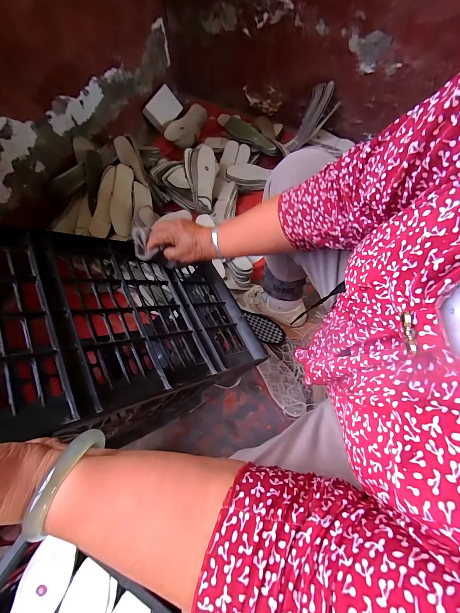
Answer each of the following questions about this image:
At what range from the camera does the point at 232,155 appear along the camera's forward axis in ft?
3.24

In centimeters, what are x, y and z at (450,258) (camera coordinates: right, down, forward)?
(13.1, -2.9, 15.3)

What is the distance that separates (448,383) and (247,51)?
1.28 metres

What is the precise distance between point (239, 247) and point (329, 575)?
13.52 inches

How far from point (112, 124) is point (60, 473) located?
44.69 inches

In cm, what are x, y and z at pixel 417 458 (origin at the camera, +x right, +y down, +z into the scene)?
(11.0, 8.9, 15.1)

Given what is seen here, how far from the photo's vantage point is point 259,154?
39.04 inches

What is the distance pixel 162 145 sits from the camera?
1.04 m

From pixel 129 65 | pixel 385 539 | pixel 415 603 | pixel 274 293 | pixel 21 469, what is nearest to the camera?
pixel 415 603

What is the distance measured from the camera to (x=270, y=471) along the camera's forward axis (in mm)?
219

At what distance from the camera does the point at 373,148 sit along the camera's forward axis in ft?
0.83

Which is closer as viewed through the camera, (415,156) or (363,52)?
(415,156)

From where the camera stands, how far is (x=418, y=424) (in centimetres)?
15.0

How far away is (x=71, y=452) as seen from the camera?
0.20 meters

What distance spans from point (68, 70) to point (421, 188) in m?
1.00

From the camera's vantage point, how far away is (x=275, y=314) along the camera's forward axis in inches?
29.66

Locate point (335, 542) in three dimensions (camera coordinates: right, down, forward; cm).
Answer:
(6.6, 14.8, 16.2)

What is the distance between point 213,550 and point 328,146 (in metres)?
1.22

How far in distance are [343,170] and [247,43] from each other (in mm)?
1038

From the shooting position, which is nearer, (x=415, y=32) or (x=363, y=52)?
(x=415, y=32)

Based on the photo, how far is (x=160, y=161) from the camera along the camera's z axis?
905mm

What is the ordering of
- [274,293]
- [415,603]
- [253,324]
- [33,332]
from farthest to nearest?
[253,324] → [274,293] → [33,332] → [415,603]
